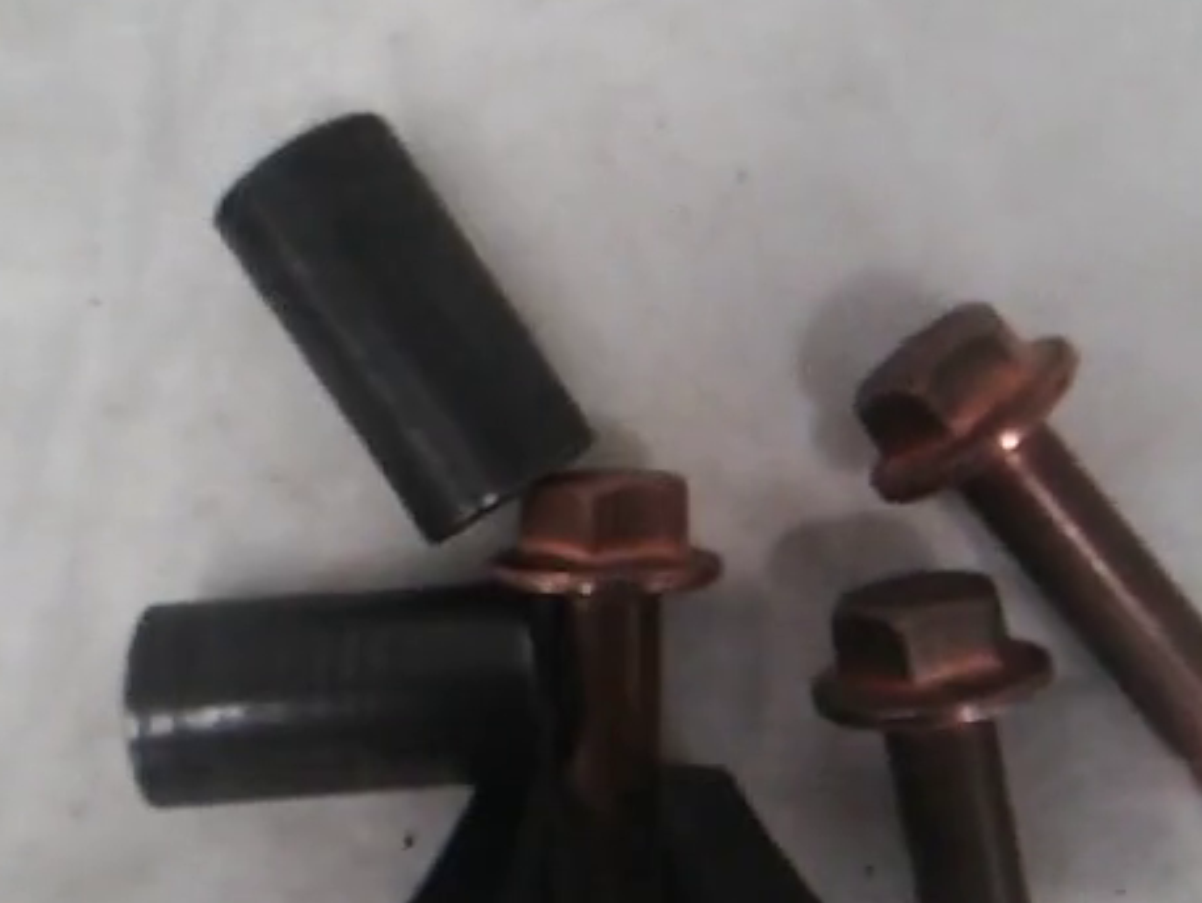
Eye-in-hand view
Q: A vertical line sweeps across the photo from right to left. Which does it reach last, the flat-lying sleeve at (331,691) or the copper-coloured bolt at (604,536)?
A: The flat-lying sleeve.
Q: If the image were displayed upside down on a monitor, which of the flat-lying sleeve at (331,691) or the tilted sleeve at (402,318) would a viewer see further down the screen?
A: The tilted sleeve.
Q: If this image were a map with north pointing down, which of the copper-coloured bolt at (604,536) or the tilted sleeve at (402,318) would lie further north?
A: The copper-coloured bolt.
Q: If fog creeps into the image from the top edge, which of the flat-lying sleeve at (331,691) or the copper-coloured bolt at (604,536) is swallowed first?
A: The copper-coloured bolt.
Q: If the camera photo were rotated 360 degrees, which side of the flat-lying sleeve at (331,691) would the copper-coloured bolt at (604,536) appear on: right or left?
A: Right.
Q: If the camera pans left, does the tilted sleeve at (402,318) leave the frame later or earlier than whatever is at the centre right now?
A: Later.
